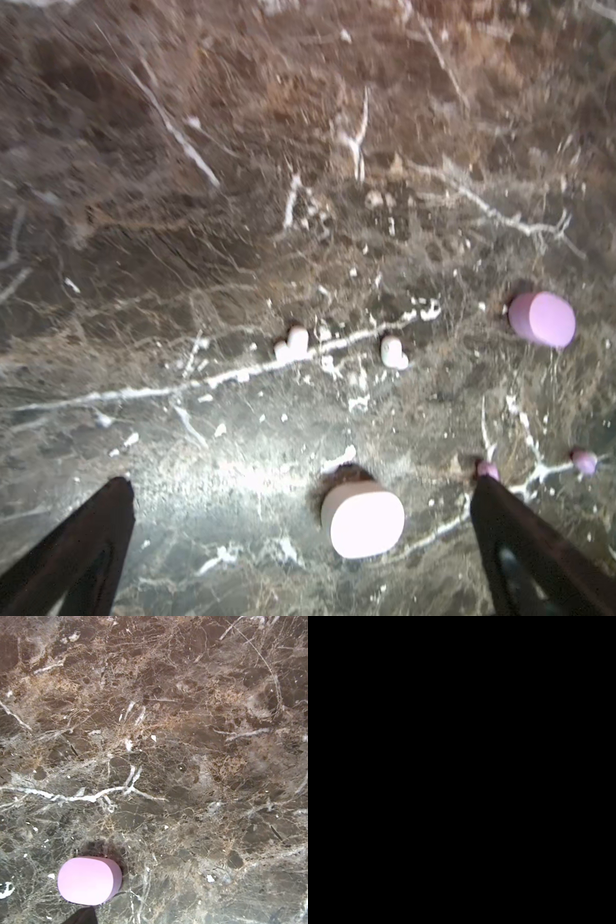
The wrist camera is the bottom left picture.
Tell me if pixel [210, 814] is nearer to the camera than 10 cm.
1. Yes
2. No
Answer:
2.
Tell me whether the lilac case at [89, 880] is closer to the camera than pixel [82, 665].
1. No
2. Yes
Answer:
2.
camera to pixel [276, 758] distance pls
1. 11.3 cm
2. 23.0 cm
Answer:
2.
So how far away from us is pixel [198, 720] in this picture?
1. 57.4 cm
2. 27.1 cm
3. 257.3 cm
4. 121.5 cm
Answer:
2.
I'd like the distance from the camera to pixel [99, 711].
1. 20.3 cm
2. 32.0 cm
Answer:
2.
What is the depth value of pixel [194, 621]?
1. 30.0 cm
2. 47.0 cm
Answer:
1.
